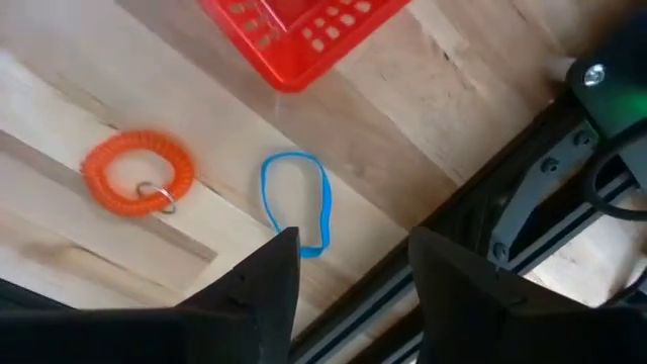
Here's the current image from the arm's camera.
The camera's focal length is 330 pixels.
> In this image, which is closer: the spot at pixel <381, 311> or the spot at pixel <258, 114>?
the spot at pixel <258, 114>
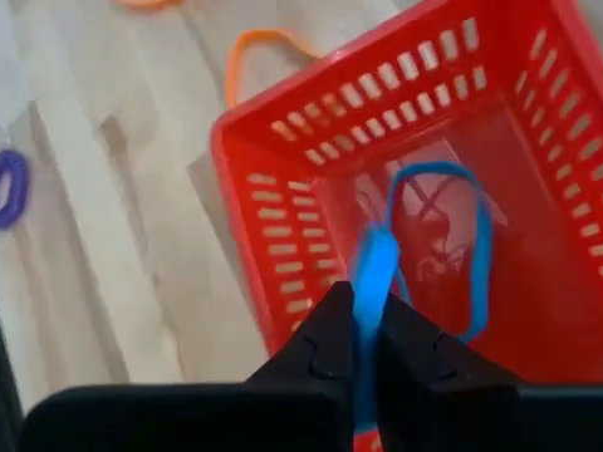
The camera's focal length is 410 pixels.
> In this image, which is closer: the spot at pixel <280, 317> or the spot at pixel <190, 327>?
the spot at pixel <280, 317>
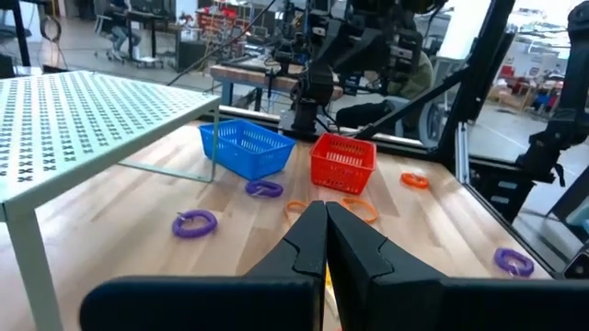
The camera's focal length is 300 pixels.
> In this image, which is closer: the spot at pixel <282, 188> or the spot at pixel <430, 175>?
the spot at pixel <282, 188>
